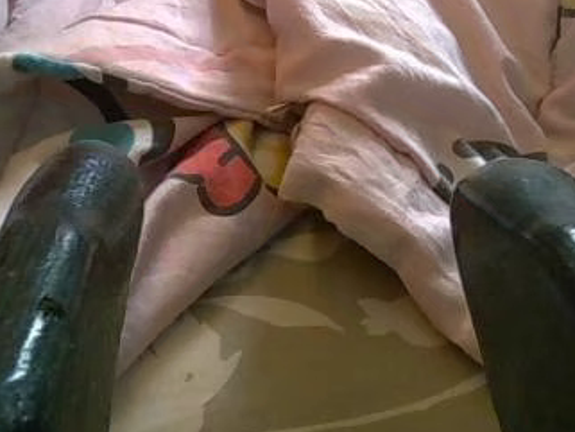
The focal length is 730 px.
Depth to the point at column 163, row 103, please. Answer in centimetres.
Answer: 30.0 cm.
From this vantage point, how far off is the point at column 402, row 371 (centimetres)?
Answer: 27.1 cm.
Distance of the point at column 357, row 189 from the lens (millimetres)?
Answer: 261 mm.
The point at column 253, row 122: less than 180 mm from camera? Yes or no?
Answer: No.
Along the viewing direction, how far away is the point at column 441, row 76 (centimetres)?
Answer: 29.8 cm.
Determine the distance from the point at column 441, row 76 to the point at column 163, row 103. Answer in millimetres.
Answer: 117 mm.
